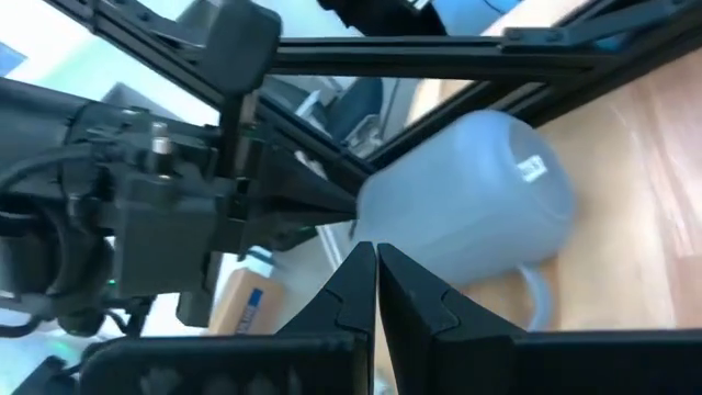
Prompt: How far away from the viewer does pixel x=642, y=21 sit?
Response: The camera is 0.179 m from pixel x=642, y=21.

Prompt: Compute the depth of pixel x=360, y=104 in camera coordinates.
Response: The camera is 1.853 m from pixel x=360, y=104.

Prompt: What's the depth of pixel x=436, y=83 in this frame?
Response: Around 0.427 m.

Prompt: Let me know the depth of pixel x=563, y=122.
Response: It's about 0.230 m away.

